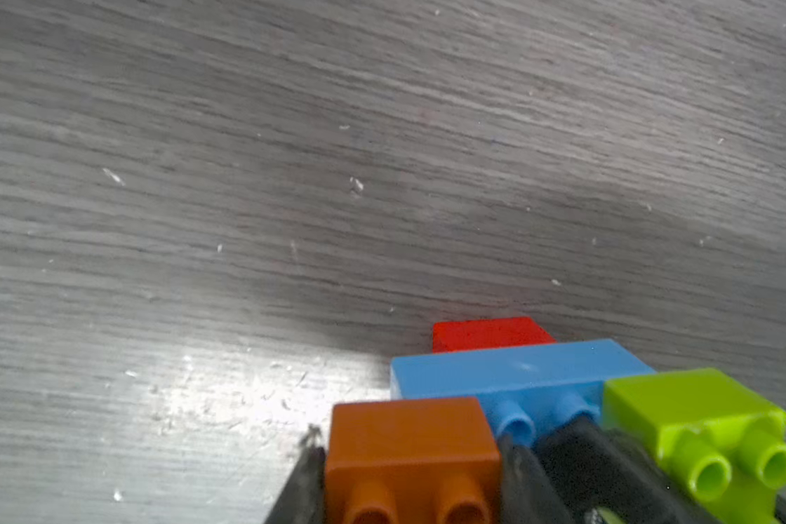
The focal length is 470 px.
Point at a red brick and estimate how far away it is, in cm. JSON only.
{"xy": [487, 332], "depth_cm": 13.6}
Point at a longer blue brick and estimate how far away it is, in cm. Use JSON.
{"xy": [516, 377], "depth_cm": 10.4}
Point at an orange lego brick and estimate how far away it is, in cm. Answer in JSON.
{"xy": [410, 504], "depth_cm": 7.6}
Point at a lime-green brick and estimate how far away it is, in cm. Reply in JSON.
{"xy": [706, 438], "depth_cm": 9.1}
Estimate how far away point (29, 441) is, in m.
0.12
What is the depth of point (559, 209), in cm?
14.5
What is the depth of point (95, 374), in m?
0.12
